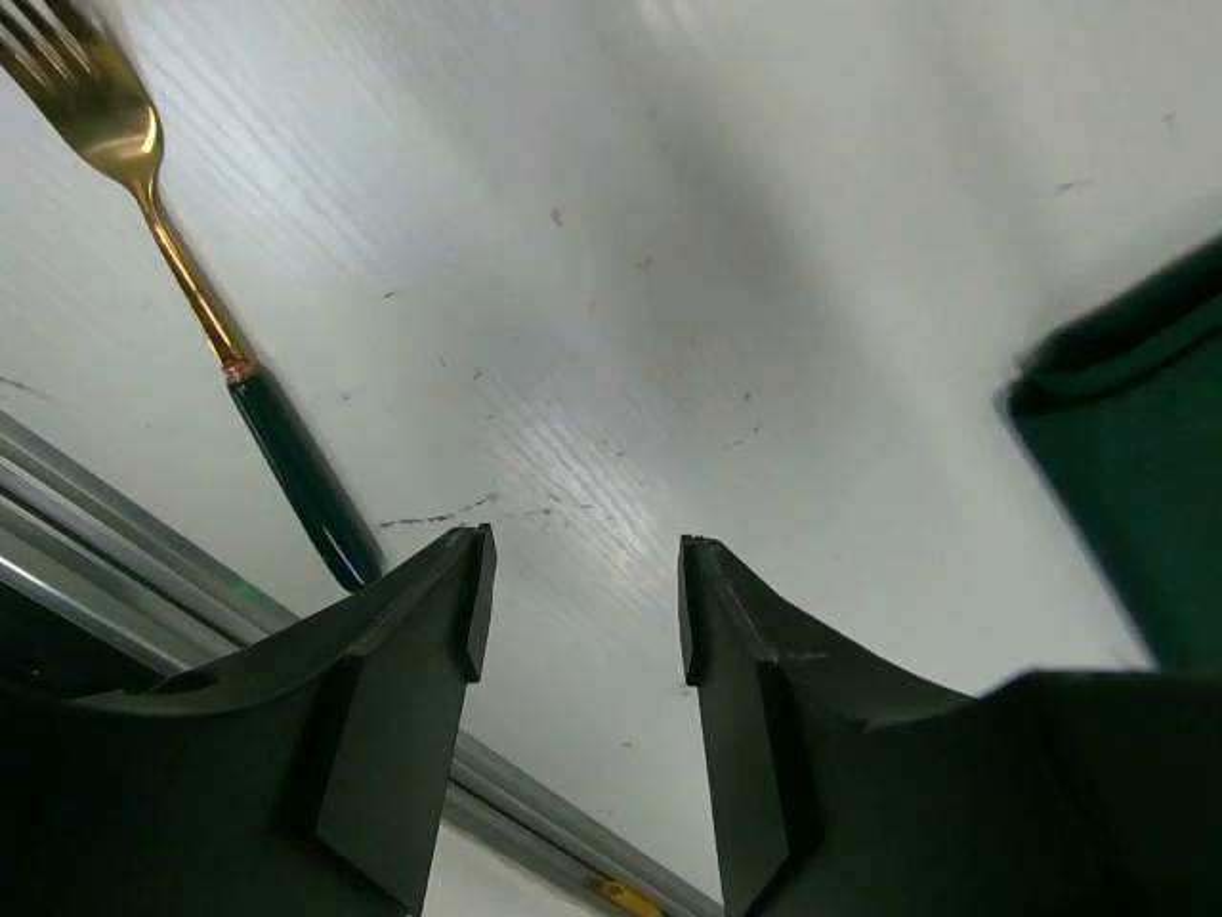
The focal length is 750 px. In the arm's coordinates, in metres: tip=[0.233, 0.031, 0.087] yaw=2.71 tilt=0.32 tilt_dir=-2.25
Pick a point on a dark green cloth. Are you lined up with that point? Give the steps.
Dark green cloth: pixel (1117, 400)
Going straight down, the gripper lands at: (569, 375)
Offset right in the picture: about 0.152 m
Offset up in the picture: about 0.000 m
Picture right, in the arm's axes = (cos(yaw), sin(yaw)) = (cos(2.71), sin(2.71)) = (-0.908, 0.418)
Picture up, in the arm's axes = (-sin(yaw), cos(yaw)) = (-0.418, -0.908)
Move = offset right * picture right + offset up * picture up = 0.152 * (-0.908, 0.418) + 0.000 * (-0.418, -0.908) = (-0.138, 0.064) m
New position = tip + move = (0.233, 0.031) + (-0.138, 0.064) = (0.095, 0.095) m
Length of the move = sqrt((-0.138)^2 + 0.064^2) = 0.152 m
Lined up (within 0.02 m)? 0.152 >= 0.02, so no
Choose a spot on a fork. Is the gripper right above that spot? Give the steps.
Fork: pixel (73, 71)
Going straight down, the gripper lands at: (569, 375)
Offset right in the picture: about -0.107 m
Offset up in the picture: about 0.079 m
Picture right, in the arm's axes = (cos(yaw), sin(yaw)) = (cos(2.71), sin(2.71)) = (-0.908, 0.418)
Picture up, in the arm's axes = (-sin(yaw), cos(yaw)) = (-0.418, -0.908)
Move = offset right * picture right + offset up * picture up = -0.107 * (-0.908, 0.418) + 0.079 * (-0.418, -0.908) = (0.064, -0.116) m
New position = tip + move = (0.233, 0.031) + (0.064, -0.116) = (0.297, -0.085) m
Length of the move = sqrt(0.064^2 + (-0.116)^2) = 0.132 m
Lined up (within 0.02 m)? 0.132 >= 0.02, so no
